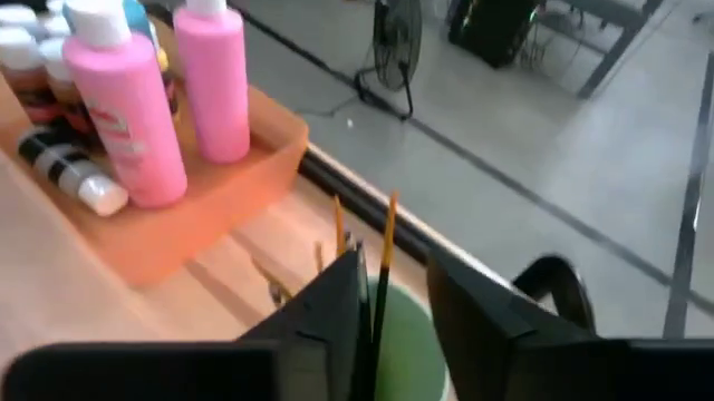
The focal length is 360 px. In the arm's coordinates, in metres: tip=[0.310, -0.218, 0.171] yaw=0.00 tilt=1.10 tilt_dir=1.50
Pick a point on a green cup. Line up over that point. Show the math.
Green cup: pixel (407, 345)
Spot straight below the gripper: below the image
Gap right in the image ≈ 0.025 m
Gap up in the image ≈ 0.010 m
Image right, in the arm's axes = (cos(yaw), sin(yaw)) = (cos(0.00), sin(0.00)) = (1.000, 0.000)
Image up, in the arm's axes = (-sin(yaw), cos(yaw)) = (0.000, 1.000)
Move = gap right × image right + gap up × image up = 0.025 × (1.000, 0.000) + 0.010 × (0.000, 1.000) = (0.025, 0.010) m
Goal = tip + move = (0.310, -0.218) + (0.025, 0.010) = (0.335, -0.208) m
Distance to move = √(0.025² + 0.010²) = 0.027 m
Lined up to begin with (within 0.02 m)? 0.027 ≥ 0.02, so no
